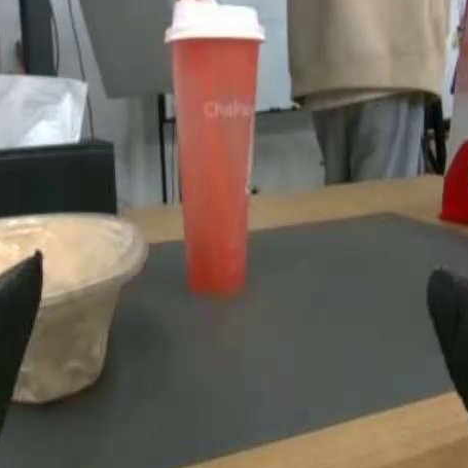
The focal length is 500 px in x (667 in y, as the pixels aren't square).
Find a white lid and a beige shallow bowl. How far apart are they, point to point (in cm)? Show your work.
White lid: pixel (201, 20), depth: about 40.4 cm
Beige shallow bowl: pixel (94, 251), depth: about 39.1 cm
Offset across the image: about 16.5 cm
Depth offset = 40.4 - 39.1 = 1.3 cm
Distance = sqrt(offset across the image^2 + depth offset^2) = sqrt(16.5^2 + 1.3^2) = 16.6 cm
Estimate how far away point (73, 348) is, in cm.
29.6
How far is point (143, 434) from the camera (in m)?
0.288
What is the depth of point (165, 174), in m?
2.809
